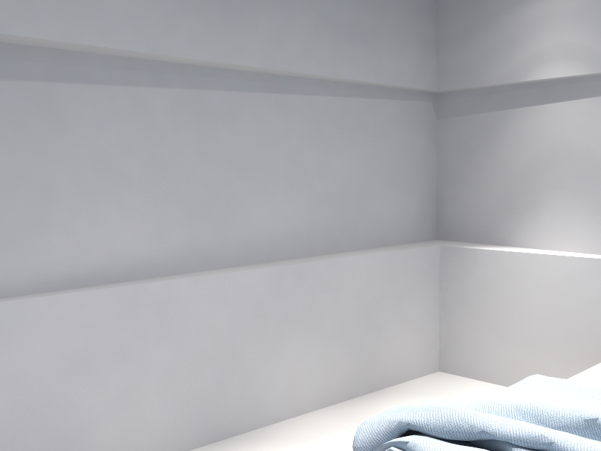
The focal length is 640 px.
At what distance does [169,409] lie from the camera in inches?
126

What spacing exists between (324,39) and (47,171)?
5.96 ft

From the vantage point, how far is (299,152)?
12.6ft

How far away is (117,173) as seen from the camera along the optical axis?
10.0 ft

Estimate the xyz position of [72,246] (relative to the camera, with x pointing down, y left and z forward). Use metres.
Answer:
(0.10, 1.06, 2.93)

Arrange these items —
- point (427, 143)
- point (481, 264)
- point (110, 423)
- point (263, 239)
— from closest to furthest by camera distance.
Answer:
point (110, 423) → point (263, 239) → point (481, 264) → point (427, 143)

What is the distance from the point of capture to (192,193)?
3.35 m

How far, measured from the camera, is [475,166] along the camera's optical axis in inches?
180

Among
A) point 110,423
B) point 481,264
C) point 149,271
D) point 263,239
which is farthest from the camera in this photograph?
point 481,264

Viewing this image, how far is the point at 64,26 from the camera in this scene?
2.67m

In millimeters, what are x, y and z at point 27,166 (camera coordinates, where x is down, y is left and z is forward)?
(-258, 1202, 2764)

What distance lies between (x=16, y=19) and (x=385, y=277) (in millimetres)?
2646

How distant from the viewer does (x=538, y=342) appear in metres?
4.11

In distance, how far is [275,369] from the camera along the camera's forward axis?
143 inches

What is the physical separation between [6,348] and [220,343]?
1.09 metres

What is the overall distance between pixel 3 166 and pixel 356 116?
2263 mm

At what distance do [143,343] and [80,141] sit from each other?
39.9 inches

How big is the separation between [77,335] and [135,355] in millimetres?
318

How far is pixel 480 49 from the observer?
4366 mm

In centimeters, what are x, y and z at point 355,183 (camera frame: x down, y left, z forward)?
(-28, -36, 421)

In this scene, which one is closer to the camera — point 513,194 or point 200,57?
point 200,57

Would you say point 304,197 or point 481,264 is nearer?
point 304,197

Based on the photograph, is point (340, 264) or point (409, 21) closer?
point (340, 264)
